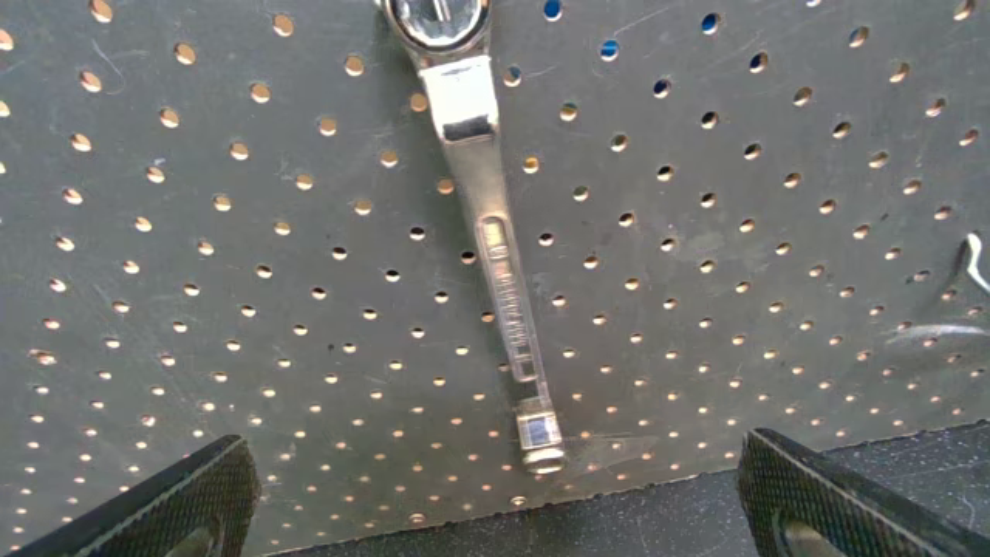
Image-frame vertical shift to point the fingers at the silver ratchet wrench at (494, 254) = up
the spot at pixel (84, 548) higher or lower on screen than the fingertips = lower
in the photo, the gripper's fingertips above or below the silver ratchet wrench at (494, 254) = below
